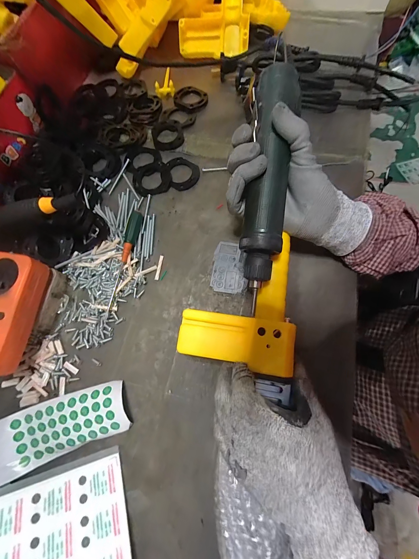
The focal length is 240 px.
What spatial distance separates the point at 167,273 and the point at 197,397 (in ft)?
0.505

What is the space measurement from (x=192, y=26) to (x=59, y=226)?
0.411 m

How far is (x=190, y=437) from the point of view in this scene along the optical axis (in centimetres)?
25.6

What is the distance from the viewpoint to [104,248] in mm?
323

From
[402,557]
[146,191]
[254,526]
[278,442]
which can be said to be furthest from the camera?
[402,557]

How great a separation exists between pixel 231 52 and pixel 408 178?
3.865 feet

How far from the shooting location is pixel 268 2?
457 mm

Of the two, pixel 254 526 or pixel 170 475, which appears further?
pixel 170 475

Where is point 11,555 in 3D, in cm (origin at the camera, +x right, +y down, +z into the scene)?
(-17.5, 24.3, 21.1)

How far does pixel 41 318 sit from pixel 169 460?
0.708 ft

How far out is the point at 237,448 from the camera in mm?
199

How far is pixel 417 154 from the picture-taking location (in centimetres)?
117.4

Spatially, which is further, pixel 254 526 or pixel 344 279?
pixel 344 279

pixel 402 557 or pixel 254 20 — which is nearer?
pixel 254 20

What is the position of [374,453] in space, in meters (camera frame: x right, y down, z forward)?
(0.246, 0.260, 0.358)

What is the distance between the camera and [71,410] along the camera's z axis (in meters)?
0.260

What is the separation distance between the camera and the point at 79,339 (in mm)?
296

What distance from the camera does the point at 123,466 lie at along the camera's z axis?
0.252 metres

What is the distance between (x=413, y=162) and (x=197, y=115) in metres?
1.312

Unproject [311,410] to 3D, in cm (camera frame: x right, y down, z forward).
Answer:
(9.2, 11.7, 21.5)

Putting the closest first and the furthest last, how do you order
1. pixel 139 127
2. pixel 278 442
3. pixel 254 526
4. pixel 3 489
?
pixel 278 442 → pixel 254 526 → pixel 3 489 → pixel 139 127

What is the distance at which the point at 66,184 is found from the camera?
13.71 inches

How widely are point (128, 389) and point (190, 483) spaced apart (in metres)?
0.114
